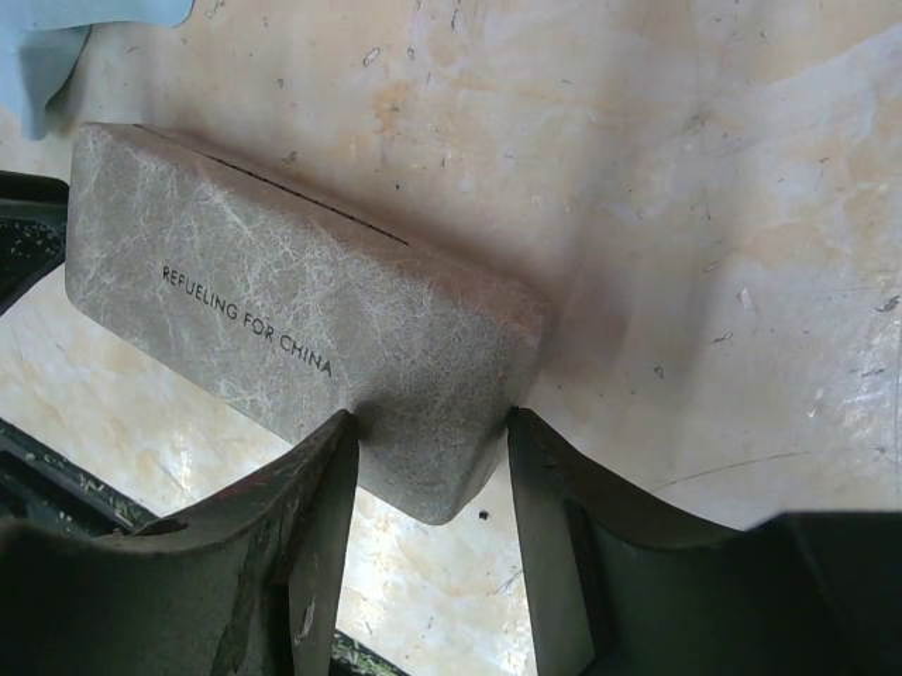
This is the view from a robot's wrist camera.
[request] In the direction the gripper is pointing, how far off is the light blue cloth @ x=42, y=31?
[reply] 12.6cm.
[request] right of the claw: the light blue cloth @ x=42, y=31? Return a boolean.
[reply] False
